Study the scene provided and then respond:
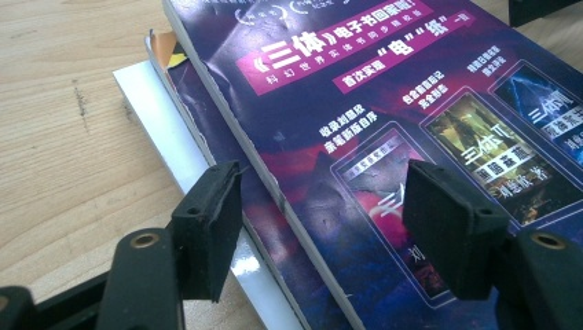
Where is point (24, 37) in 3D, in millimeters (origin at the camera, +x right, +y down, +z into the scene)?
(-167, -79, 185)

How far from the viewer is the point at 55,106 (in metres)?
0.159

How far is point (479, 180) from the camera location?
0.110 meters

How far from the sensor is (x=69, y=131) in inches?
5.98

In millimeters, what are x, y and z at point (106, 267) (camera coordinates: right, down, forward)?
(-75, 41, 120)

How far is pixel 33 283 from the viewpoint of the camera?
0.115 m

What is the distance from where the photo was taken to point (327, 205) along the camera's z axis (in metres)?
0.093

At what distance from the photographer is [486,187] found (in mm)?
107

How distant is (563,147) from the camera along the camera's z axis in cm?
13.1

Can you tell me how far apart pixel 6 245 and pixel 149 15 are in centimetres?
16.3

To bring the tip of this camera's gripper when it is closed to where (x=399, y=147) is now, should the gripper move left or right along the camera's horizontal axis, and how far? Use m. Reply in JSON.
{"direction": "right", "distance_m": 0.031}

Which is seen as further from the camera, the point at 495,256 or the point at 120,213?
the point at 120,213

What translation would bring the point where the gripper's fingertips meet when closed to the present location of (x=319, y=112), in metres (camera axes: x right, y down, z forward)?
(0.001, -0.028, 0.004)

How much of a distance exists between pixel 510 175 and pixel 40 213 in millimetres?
201

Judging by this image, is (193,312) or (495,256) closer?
(495,256)

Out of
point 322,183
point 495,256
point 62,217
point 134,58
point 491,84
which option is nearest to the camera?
point 495,256

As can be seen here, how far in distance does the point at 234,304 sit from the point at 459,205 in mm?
90

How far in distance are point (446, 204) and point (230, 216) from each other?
5.5 centimetres

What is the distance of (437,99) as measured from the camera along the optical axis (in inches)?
5.59

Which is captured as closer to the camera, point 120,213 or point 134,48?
point 120,213

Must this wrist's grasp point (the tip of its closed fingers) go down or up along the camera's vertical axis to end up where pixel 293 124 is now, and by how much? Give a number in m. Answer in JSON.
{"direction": "up", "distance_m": 0.022}

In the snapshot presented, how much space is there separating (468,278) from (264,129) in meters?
0.073

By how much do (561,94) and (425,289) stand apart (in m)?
0.139

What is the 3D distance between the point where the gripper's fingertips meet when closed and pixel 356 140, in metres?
0.022

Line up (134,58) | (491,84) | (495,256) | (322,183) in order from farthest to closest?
1. (134,58)
2. (491,84)
3. (322,183)
4. (495,256)

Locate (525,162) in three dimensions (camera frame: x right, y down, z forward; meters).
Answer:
(0.100, -0.001, 0.126)

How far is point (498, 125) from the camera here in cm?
13.6
